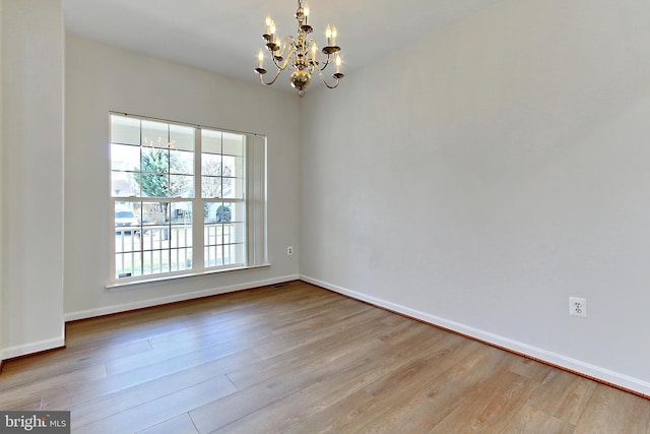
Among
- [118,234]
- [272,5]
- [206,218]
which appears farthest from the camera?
[206,218]

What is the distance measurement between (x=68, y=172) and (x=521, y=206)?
4052 mm

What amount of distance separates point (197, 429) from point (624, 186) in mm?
2868

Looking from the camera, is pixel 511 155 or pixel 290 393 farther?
pixel 511 155

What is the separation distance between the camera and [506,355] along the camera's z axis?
2.32 metres

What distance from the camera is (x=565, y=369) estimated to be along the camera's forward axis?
2.10m

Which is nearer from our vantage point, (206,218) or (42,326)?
(42,326)

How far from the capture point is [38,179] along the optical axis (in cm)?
231

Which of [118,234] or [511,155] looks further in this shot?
[118,234]

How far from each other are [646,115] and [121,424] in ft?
11.3

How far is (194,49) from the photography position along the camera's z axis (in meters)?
3.17

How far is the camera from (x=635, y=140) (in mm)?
1840

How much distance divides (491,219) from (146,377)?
2833 mm

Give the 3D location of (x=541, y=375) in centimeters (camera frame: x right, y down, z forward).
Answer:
(148, 108, 204)

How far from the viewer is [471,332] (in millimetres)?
2617

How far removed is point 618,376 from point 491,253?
1.04 m

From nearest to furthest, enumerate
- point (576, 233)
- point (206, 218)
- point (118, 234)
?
1. point (576, 233)
2. point (118, 234)
3. point (206, 218)

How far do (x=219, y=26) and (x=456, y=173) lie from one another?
257 cm

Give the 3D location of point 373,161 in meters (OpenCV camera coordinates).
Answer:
(0.56, -0.65, 3.45)

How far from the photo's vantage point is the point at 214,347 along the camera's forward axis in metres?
2.43

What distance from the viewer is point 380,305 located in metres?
3.38

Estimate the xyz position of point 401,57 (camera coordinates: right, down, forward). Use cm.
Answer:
(80, -167, 312)

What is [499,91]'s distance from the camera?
7.93ft
